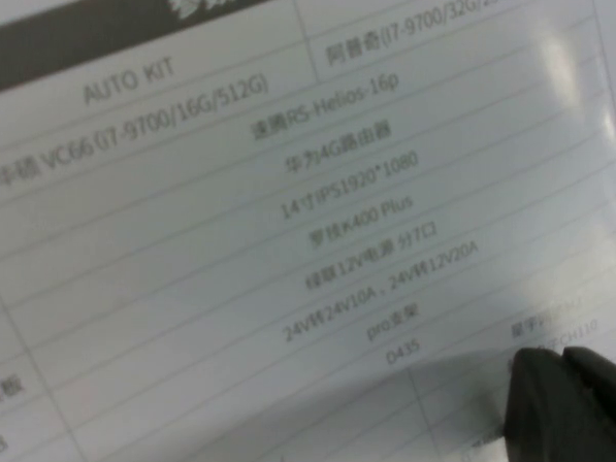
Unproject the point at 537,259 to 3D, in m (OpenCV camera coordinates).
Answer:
(0.043, 0.005, 0.117)

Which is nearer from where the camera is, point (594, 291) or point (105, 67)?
point (105, 67)

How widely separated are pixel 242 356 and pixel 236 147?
3.3 centimetres

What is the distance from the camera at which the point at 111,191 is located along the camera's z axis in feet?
0.297

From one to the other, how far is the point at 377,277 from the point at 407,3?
0.046 meters

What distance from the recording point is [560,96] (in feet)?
0.380

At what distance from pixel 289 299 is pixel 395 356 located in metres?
0.023

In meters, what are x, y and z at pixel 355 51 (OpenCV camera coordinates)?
(0.008, -0.029, 0.101)

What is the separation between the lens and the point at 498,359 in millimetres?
116

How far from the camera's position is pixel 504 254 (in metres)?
0.115

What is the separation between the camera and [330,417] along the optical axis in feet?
0.346

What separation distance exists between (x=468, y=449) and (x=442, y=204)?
0.151 ft

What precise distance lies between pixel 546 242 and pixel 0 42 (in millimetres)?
96

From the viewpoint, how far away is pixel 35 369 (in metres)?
0.089

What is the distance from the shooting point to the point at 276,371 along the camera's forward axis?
0.101 meters

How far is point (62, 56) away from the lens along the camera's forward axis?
3.44 inches

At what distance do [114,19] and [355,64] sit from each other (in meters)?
0.037

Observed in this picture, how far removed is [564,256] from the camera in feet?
0.392

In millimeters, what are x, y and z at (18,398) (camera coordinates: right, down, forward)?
(-41, 24, 89)
